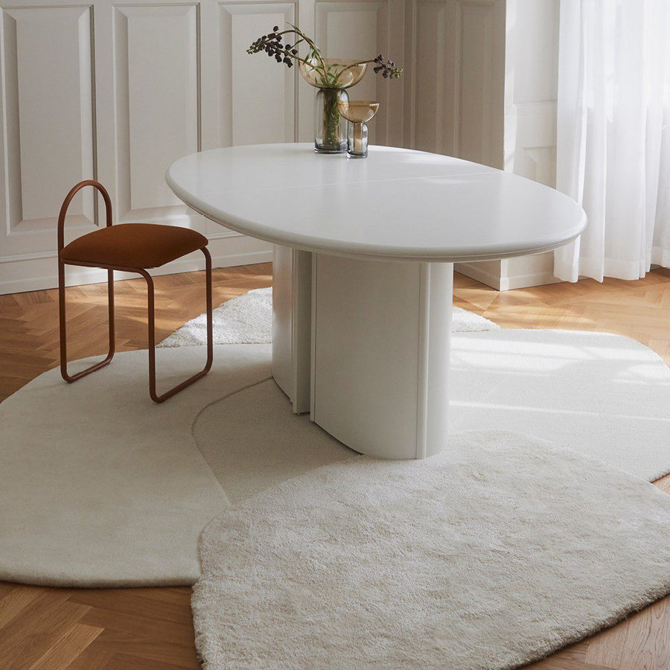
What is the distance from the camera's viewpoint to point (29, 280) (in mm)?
4086

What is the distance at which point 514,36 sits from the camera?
3.93m

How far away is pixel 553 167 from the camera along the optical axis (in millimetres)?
4160

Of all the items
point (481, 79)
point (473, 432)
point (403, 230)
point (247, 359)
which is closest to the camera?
point (403, 230)

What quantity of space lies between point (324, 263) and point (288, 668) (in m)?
1.16

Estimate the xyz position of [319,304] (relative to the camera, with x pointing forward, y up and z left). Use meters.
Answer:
(2.65, 0.08, 0.04)

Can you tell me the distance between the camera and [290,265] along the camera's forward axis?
286 cm

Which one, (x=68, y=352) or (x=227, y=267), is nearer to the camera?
(x=68, y=352)

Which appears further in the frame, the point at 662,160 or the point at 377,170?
the point at 662,160

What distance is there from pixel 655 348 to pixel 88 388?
6.35ft

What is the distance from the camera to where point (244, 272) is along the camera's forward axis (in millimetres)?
4461

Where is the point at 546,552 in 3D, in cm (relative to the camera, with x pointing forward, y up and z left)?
(212, -47, -46)

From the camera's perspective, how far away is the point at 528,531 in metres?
2.21

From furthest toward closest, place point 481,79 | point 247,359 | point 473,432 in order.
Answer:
point 481,79 > point 247,359 > point 473,432

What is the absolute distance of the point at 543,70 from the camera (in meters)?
4.04

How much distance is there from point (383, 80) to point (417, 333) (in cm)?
264

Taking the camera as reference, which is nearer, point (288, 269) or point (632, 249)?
point (288, 269)

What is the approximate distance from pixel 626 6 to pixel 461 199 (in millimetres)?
1932

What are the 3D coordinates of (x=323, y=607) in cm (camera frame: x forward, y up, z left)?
(192, -53, 2)

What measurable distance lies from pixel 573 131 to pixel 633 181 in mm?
329

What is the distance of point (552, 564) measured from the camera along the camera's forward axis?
2078 mm

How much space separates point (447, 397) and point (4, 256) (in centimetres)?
223

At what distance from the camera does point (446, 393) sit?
8.45 feet
